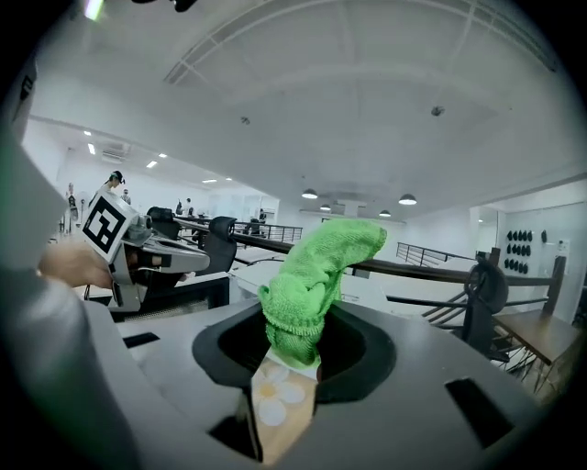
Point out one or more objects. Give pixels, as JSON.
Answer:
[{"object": "cloth", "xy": [315, 281]}]

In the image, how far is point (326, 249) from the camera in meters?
0.093
